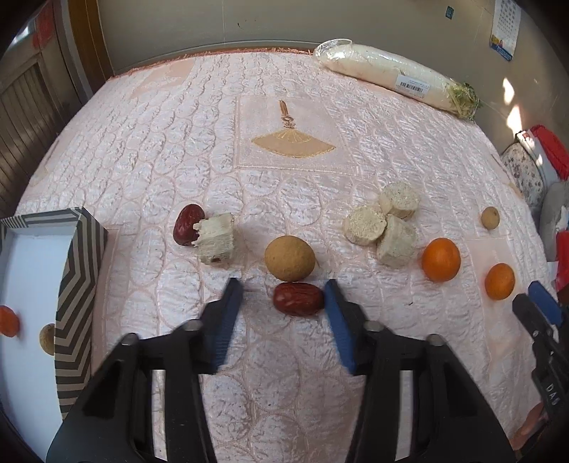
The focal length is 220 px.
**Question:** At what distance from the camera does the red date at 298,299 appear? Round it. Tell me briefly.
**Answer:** Looks like 11 centimetres.

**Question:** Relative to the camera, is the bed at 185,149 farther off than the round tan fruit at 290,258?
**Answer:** yes

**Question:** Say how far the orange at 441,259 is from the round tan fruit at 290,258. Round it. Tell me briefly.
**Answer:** It comes to 10 centimetres.

